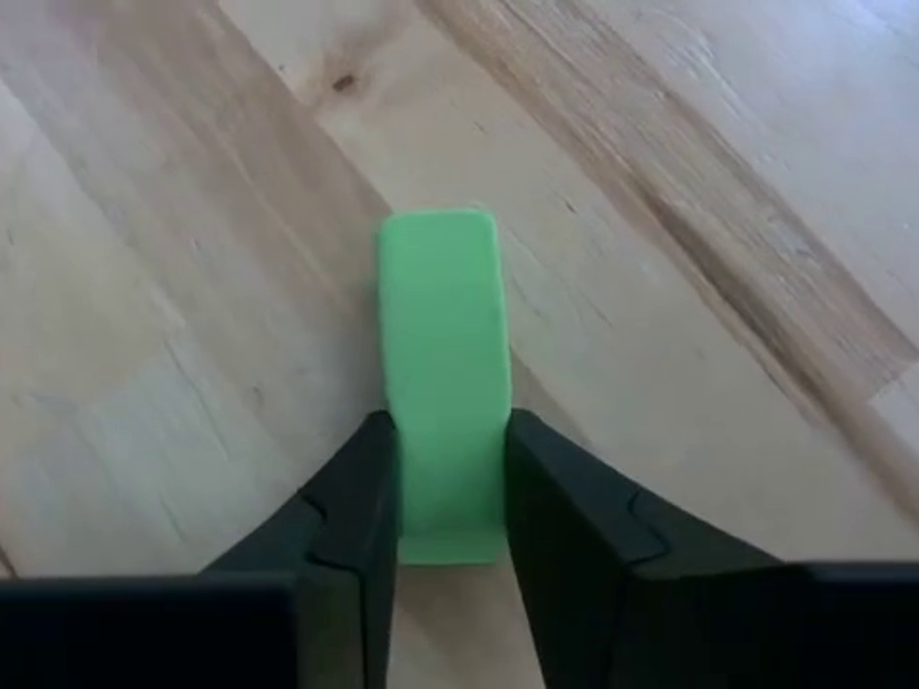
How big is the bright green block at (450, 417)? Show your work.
True size ≈ 5.8 cm
Edges: (435, 211), (462, 564)
Size in the image = √((462 − 435)² + (564 − 211)²) = 354 px
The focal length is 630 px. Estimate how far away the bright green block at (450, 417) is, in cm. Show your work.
Depth = focal length × true size / size in the image = 630 × 5.8 / 354 = 10.3 cm
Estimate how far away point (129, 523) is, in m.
0.111
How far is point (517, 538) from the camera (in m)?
0.100
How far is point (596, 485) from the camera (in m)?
0.078
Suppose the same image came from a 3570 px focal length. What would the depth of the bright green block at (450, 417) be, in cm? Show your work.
Depth = focal length × true size / size in the image = 3570 × 5.8 / 354 = 58.5 cm
